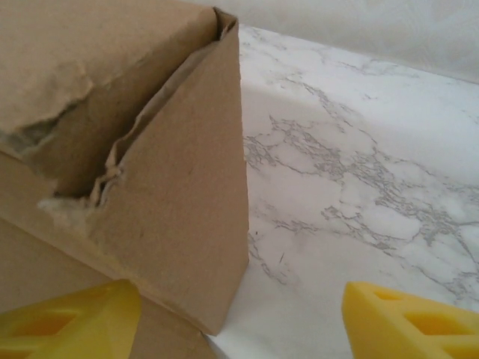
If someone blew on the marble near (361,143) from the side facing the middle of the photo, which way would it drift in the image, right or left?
right
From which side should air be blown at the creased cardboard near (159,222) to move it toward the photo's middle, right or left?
left
